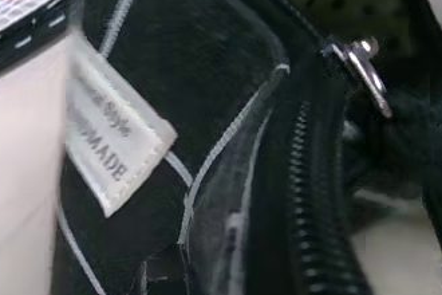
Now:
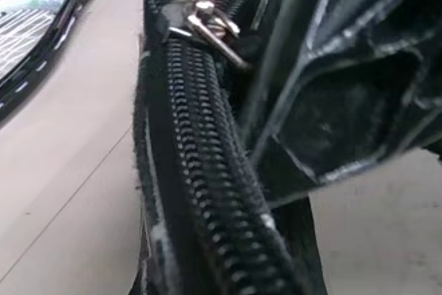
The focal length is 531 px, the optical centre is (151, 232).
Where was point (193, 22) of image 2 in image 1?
moved
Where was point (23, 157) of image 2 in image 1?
hidden
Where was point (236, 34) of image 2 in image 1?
moved
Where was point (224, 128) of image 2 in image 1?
moved
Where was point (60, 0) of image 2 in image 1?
out of view
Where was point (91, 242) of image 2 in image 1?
hidden
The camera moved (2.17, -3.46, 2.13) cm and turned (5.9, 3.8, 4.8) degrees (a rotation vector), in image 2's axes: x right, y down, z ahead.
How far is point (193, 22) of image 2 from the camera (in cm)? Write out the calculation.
Same point in image 1: it moved, so can't triangulate
Depth by eye ~ 7.3 cm
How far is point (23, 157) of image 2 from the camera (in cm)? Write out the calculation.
Same point in image 1: hidden, so can't triangulate
Depth by eye ~ 32.6 cm
